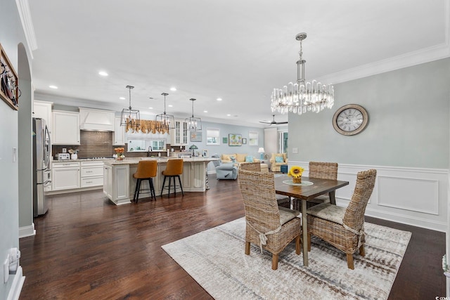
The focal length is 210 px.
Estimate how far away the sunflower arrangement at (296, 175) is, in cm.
262.1
